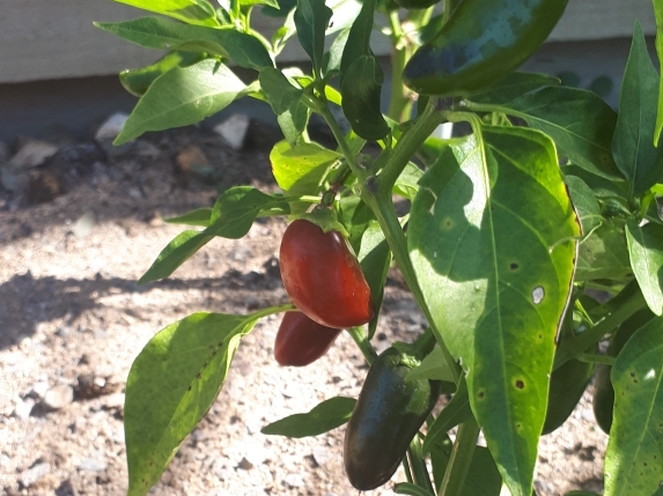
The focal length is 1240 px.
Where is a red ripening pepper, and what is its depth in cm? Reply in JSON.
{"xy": [324, 276], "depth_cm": 45.8}
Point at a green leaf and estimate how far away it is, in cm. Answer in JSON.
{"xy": [498, 279], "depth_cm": 36.3}
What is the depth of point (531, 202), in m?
0.369
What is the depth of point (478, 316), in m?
0.360
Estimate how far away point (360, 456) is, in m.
0.479
